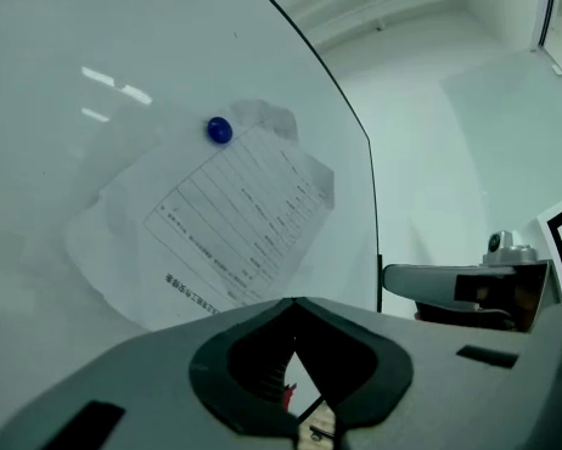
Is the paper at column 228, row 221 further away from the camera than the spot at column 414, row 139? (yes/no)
no
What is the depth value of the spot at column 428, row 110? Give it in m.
roughly 0.931m
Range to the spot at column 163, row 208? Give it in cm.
roughly 13.5cm
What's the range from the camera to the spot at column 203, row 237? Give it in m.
roughly 0.161m
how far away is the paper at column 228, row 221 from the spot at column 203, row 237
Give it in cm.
roughly 3.1cm
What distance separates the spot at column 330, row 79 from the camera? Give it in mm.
roughly 465mm
